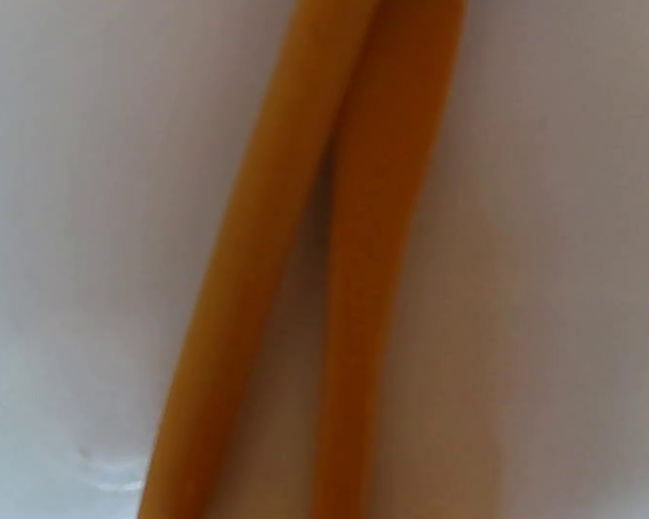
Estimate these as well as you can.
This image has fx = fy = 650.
Query: Report the depth value at the point at [474, 178]. (Unit: cm)
Result: 7.0 cm
Query: Judging from the image, how far is the spoon seen at [267, 220] from the point at [474, 178] in cm?
Result: 2.3 cm
Query: From where this photo was taken, how far away is the point at [233, 370] in cm?
Result: 7.3 cm
Query: Find the distance between the point at [233, 370] and the point at [326, 250]. (Unit: cm)
Result: 1.7 cm
